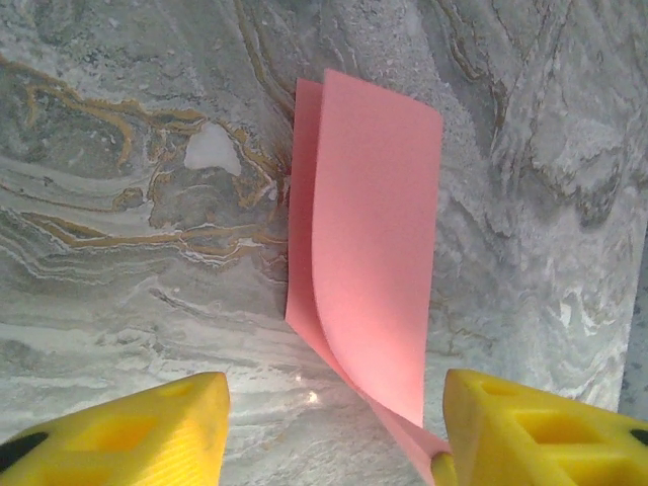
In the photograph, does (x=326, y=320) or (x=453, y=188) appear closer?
(x=326, y=320)

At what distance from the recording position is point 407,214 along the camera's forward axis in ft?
0.673

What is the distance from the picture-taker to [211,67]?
14.0 cm

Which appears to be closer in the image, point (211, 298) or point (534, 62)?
point (211, 298)

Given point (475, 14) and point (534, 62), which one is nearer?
point (475, 14)

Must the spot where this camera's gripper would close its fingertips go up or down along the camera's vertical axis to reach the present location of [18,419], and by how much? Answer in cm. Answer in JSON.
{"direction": "down", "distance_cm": 1.7}

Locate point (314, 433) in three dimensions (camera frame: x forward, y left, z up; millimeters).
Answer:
(192, 7, -92)

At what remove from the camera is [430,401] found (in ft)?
0.823

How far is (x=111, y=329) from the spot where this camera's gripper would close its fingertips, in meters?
0.082

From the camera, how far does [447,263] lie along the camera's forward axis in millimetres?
243

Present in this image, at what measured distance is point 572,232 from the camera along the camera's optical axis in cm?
35.9

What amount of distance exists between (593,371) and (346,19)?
467 mm

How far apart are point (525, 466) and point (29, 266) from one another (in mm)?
132

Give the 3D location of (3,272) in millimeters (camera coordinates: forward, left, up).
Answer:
(111, 92, -8)

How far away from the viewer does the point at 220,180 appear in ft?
0.484

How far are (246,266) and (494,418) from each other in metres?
0.112

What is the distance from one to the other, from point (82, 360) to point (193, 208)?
6.1 centimetres

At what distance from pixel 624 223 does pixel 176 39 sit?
50.5 centimetres

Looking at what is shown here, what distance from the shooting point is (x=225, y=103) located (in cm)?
14.5

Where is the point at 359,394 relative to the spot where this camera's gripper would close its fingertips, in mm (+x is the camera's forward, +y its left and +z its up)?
(109, -14, -42)

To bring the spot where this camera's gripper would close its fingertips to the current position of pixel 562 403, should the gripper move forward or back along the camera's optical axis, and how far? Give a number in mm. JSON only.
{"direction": "back", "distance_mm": 22}

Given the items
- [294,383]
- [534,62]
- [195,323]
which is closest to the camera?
[195,323]

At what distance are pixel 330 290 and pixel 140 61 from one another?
4.50 inches

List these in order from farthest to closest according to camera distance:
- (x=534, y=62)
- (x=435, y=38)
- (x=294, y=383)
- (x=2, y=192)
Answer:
1. (x=534, y=62)
2. (x=435, y=38)
3. (x=294, y=383)
4. (x=2, y=192)

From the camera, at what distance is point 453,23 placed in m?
0.220

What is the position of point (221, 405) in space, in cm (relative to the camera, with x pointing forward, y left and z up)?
(8.9, 2.4, -3.6)

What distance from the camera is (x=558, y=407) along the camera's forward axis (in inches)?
2.75
